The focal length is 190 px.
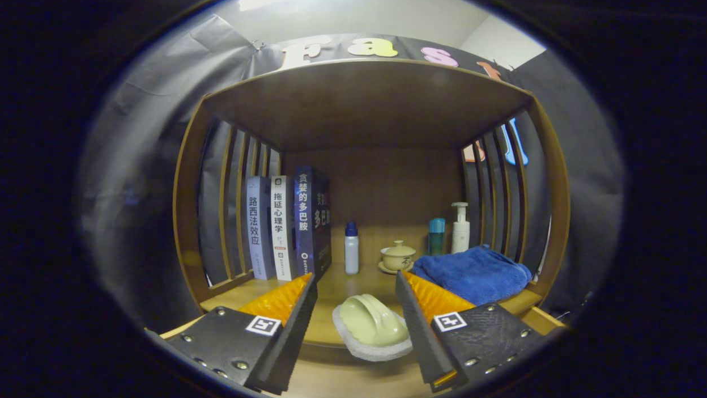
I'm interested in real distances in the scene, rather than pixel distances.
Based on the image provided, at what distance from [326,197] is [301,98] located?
0.27 meters

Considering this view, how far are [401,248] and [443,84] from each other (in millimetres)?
374

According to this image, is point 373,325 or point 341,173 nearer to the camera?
point 373,325

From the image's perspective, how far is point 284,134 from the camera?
1.321ft

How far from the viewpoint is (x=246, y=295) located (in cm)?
24.2

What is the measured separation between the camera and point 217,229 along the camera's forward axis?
0.48 m

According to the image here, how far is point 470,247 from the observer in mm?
421

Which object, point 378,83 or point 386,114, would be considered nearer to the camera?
point 378,83

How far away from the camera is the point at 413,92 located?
241 mm

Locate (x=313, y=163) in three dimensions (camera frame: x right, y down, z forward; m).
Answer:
(-0.117, -0.119, 0.526)

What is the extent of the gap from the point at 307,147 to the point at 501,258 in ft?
1.83

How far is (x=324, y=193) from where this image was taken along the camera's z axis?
17.41 inches

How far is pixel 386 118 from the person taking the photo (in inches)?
13.44

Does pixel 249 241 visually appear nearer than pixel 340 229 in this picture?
Yes

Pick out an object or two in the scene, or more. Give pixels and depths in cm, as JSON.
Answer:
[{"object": "teal bottle", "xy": [437, 236], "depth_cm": 39.0}, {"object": "blue cap", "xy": [351, 230], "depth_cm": 40.0}, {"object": "saucer", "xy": [388, 270], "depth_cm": 37.2}, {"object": "pump dispenser", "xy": [460, 228], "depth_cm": 39.3}, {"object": "wooden bench", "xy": [335, 288], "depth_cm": 31.1}, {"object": "scrubbing brush", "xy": [372, 327], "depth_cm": 14.3}]

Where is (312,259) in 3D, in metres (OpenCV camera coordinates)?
(-0.079, 0.132, 0.332)

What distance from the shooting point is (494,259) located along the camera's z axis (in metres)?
0.25

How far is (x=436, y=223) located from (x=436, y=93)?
1.021ft
